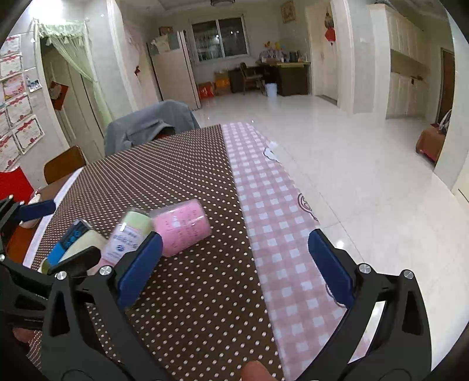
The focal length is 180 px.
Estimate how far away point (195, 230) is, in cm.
21.7
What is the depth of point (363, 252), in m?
0.81
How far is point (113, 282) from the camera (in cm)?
5.8
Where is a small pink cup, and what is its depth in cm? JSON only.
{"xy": [183, 224], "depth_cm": 21.1}
